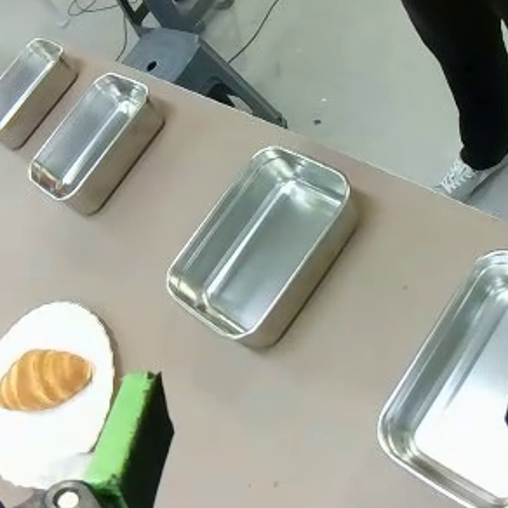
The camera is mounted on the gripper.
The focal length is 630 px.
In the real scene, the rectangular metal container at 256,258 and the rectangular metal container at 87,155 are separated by 34.3cm, point to point.
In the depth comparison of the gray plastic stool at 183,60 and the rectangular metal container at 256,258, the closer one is the rectangular metal container.
